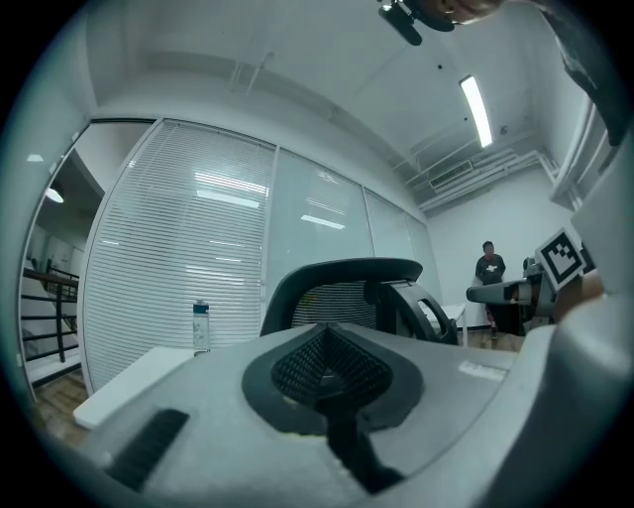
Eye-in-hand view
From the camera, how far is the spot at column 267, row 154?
1.105 m

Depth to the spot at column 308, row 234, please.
1.109 m

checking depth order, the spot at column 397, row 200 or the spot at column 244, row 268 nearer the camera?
the spot at column 244, row 268

